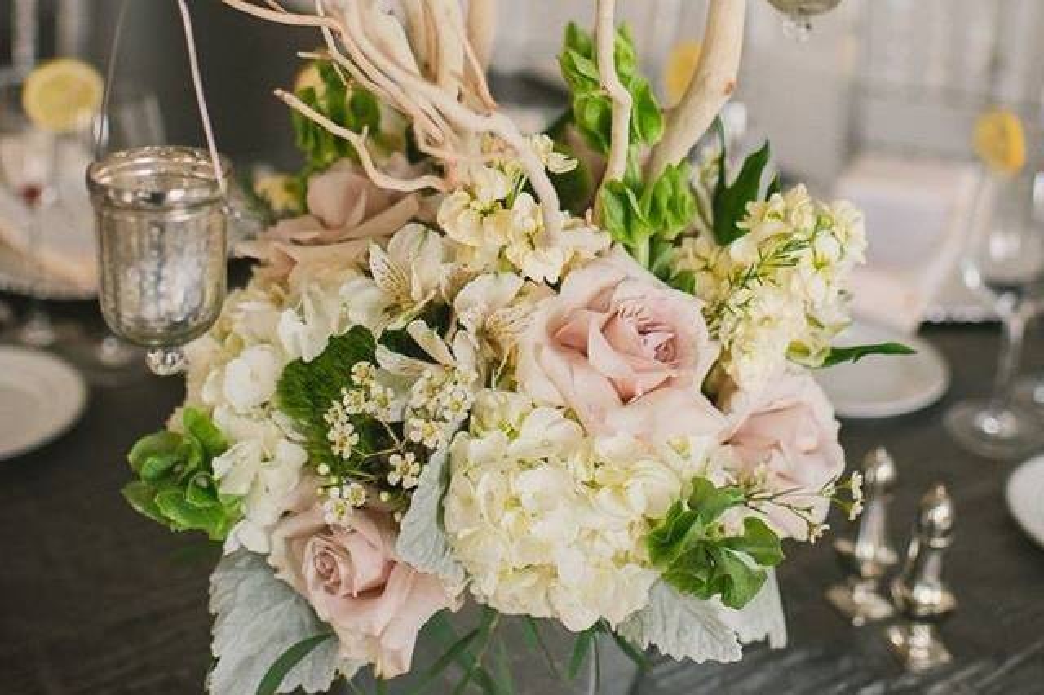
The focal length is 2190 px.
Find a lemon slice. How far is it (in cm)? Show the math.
Position in the image: (62, 95)
Endpoints: (23, 106), (103, 82)
Apparent size = √((103 - 23)² + (106 - 82)²) = 84 px
Real size ≈ 6.4 cm
Distance = focal length × real size / apparent size = 2190 × 6.4 / 84 = 166.9 cm
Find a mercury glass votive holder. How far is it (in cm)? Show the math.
Position in the image: (160, 247)
Endpoints: (155, 147), (167, 374)
Apparent size = √((167 - 155)² + (374 - 147)²) = 227 px
Real size ≈ 12.4 cm
Distance = focal length × real size / apparent size = 2190 × 12.4 / 227 = 119.6 cm
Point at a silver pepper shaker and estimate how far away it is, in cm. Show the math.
Position in the image: (924, 586)
Endpoints: (914, 671), (937, 485)
Apparent size = √((937 - 914)² + (671 - 485)²) = 187 px
Real size ≈ 12.0 cm
Distance = focal length × real size / apparent size = 2190 × 12.0 / 187 = 140.5 cm
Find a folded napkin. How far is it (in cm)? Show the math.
Position in the image: (909, 232)
Endpoints: (891, 327), (922, 159)
Apparent size = √((922 - 891)² + (327 - 159)²) = 171 px
Real size ≈ 14.8 cm
Distance = focal length × real size / apparent size = 2190 × 14.8 / 171 = 189.5 cm
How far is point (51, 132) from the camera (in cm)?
168.4
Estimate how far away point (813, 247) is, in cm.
116.1
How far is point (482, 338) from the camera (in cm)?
114.4
